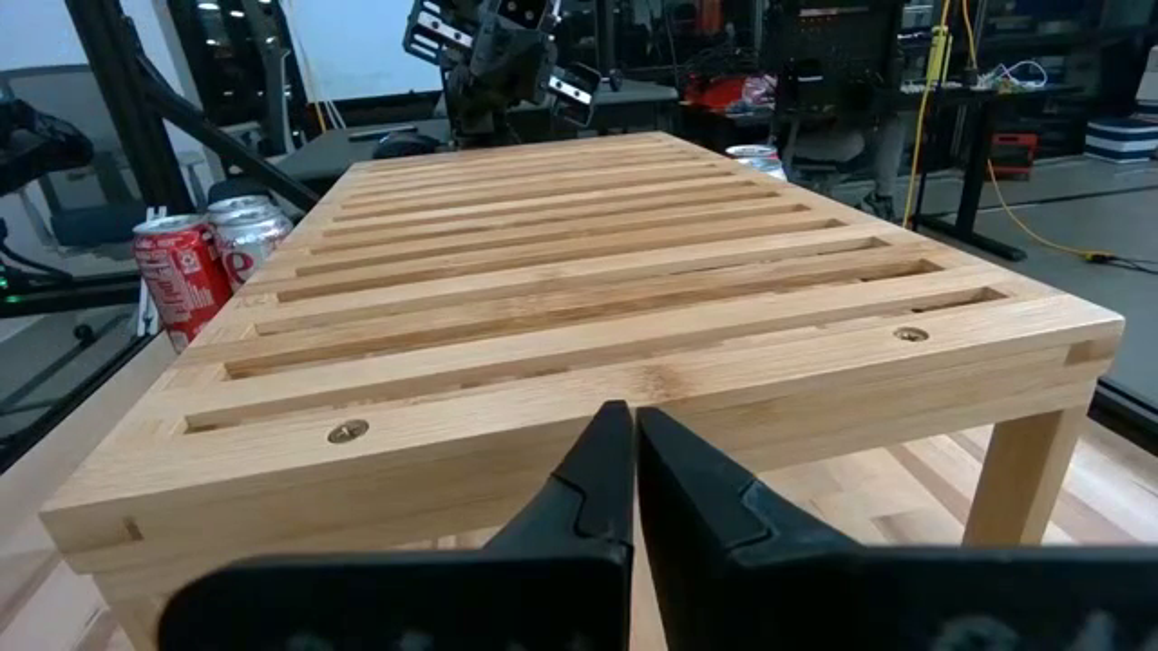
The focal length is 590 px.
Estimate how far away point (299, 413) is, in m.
0.14
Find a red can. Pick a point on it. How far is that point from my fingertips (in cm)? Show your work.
Where the fingertips would meet: pixel (647, 425), depth ≈ 10.9 cm
Red can: pixel (174, 250), depth ≈ 49.7 cm
Forward = object depth − fingertip depth = 49.7 − 10.9 = 38.8 cm
Right of the fingertips ≈ -36.6 cm
Down from the fingertips ≈ -8.3 cm
Distance = √(forward² + right² + down²) = √(38.8² + (-36.6)² + (-8.3)²) = 54.0 cm
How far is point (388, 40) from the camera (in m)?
3.01
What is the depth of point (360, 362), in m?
0.16
